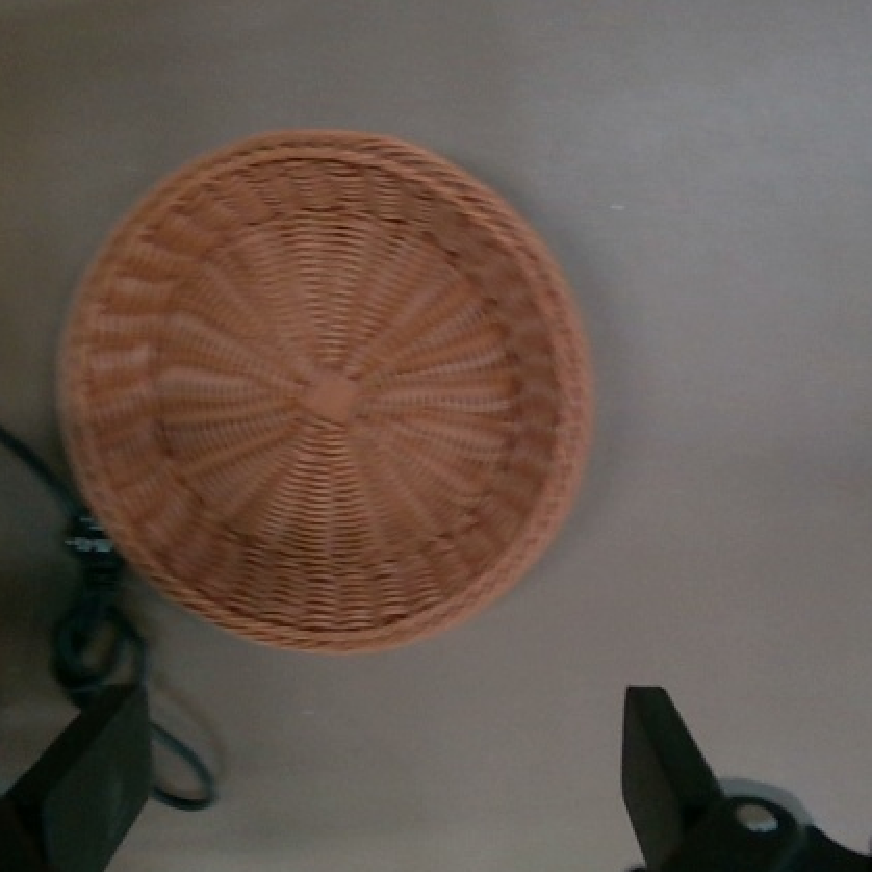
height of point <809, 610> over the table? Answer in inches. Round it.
0 inches
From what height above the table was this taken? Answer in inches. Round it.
19 inches
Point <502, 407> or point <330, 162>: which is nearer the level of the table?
Point <502, 407>
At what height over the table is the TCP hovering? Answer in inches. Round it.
14 inches
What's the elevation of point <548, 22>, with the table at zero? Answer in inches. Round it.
0 inches
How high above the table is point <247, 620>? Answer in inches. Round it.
2 inches
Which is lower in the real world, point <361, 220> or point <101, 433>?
Point <361, 220>
